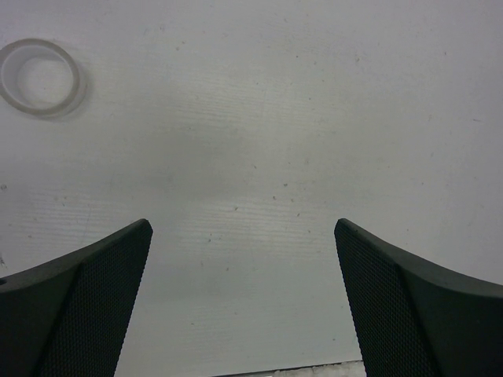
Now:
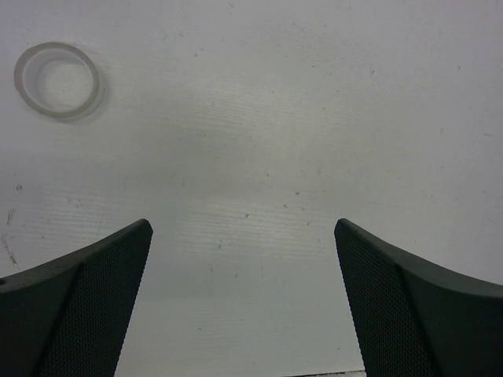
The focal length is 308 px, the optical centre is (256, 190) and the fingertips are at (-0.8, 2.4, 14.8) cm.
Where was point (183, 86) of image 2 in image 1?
[166, 80]
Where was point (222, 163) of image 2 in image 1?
[208, 157]
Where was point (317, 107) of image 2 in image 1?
[303, 98]
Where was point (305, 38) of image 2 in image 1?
[288, 28]
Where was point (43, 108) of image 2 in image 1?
[23, 105]
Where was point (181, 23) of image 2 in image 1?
[161, 16]
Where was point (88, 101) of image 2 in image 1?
[69, 98]
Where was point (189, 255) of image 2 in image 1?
[180, 250]
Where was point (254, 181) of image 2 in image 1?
[241, 173]
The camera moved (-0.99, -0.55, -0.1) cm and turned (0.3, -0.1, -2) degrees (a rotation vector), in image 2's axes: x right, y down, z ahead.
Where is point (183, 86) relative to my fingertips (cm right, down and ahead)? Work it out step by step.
Same point in image 1: (166, 80)
Lens distortion: small, but the point shifts too little to triangulate reliably
Estimated depth ~ 24.2 cm
Right of the camera = (x - centre x) * depth / focal length = (183 - 256) * 24.2 / 308 = -5.7 cm
Down from the camera = (y - centre y) * depth / focal length = (86 - 190) * 24.2 / 308 = -8.2 cm
Offset = (right, down, depth) - fingertips = (-5.7, -8.2, 24.2) - (-0.8, 2.4, 14.8) = (-4.9, -10.6, 9.4) cm
Would closing now pinch that exact spot? no
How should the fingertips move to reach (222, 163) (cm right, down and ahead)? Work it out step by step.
Same point in image 1: (208, 157)
Lens distortion: small
Without the rotation = (208, 157) rotated by (-0.3, 0.1, 2) degrees = (210, 157)
Disparity in x = 210 - 222 = -12 px
Pixels from centre = 210 - 256 = -46 px
Depth = (focal length * move right - pixels from centre * move ahead) / disparity = (308 * (-0.99) - (-46) * (-0.1)) / (-12) = (-304.92 - 4.6) / (-12) = -309.52 / (-12) = 25.8 cm
Right of the camera = (x - centre x) * depth / focal length = (222 - 256) * 25.8 / 308 = -2.8 cm
Down from the camera = (y - centre y) * depth / focal length = (163 - 190) * 25.8 / 308 = -2.3 cm
Offset = (right, down, depth) - fingertips = (-2.8, -2.3, 25.8) - (-0.8, 2.4, 14.8) = (-2.0, -4.7, 11.0) cm
Would closing now pinch that exact spot? no
